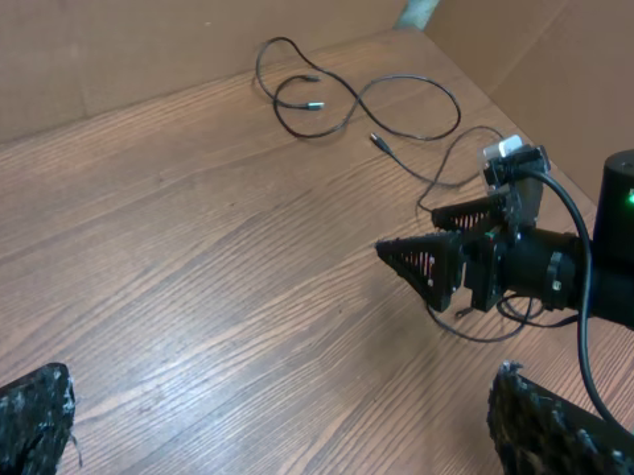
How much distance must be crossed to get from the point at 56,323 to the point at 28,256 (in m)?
0.094

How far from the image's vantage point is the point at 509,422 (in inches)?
3.61

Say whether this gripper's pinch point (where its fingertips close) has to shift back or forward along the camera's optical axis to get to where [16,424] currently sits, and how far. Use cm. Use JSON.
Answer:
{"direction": "back", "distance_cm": 2.3}

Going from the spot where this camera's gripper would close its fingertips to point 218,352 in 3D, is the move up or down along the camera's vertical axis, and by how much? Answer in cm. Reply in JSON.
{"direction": "down", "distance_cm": 10.6}

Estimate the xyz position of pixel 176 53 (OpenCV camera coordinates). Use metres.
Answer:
(-0.210, -0.274, 0.624)

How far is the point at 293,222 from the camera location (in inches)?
24.90

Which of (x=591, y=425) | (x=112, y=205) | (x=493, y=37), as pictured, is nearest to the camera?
(x=591, y=425)

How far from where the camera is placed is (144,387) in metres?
0.467

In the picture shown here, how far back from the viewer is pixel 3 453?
70 millimetres

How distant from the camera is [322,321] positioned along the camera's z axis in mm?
572

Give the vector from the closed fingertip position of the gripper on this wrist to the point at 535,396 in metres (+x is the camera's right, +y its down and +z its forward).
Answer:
(0.048, -0.004, -0.012)

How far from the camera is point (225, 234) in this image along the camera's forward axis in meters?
0.589

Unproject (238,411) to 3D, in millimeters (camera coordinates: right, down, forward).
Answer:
(-91, 199, 486)

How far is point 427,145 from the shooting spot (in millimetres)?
802

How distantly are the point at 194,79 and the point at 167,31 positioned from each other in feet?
0.376

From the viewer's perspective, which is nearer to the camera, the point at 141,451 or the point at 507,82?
the point at 141,451

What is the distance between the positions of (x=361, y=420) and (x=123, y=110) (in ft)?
1.823

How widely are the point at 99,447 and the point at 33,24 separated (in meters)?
0.472

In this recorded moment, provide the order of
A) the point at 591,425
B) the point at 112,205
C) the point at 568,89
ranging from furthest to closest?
the point at 568,89 → the point at 112,205 → the point at 591,425

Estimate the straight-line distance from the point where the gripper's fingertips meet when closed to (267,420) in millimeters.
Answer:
438

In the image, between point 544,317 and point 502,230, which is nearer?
point 502,230

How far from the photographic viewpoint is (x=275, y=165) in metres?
0.673

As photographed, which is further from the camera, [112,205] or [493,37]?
[493,37]

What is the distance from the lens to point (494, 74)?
912mm

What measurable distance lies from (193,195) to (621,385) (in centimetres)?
69.7

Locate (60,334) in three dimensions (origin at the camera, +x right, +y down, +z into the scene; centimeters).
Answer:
(-29.1, 11.0, 46.4)

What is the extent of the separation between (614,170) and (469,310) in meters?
0.395
